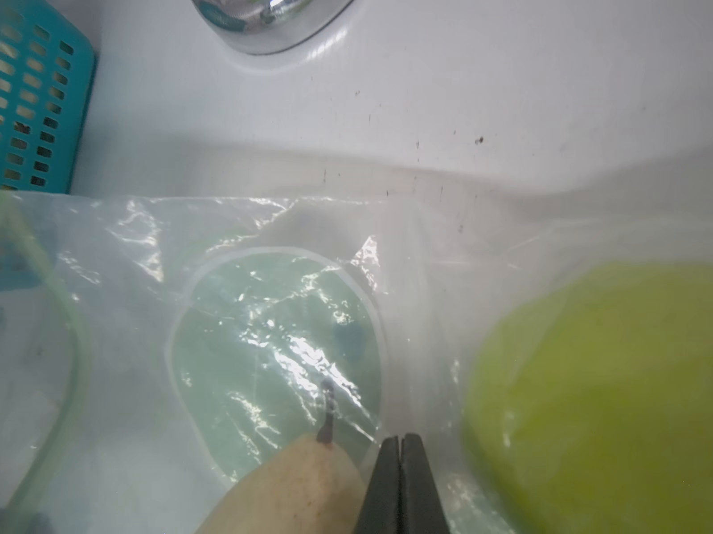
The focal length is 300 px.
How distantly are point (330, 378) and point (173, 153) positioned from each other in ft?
0.59

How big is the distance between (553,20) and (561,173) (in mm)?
56

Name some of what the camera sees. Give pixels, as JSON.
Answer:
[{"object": "green fruit", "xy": [650, 392]}]

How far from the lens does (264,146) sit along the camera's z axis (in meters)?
0.17

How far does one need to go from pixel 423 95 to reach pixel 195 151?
14.8cm

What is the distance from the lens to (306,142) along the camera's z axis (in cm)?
15.8

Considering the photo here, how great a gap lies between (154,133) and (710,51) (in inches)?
11.34

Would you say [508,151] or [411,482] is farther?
[508,151]

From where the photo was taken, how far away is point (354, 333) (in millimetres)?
123

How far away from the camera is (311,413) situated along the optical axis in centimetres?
12.6

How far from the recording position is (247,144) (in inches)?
7.00

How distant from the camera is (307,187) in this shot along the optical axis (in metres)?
0.15

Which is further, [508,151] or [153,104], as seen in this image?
[153,104]

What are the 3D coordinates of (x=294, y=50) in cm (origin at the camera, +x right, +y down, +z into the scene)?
(-3.3, -11.0, 16.8)

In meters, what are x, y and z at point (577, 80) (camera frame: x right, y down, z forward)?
(0.080, -0.063, 0.104)

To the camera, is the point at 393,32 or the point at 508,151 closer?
the point at 508,151

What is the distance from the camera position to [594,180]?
0.10m

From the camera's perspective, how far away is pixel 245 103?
0.602ft
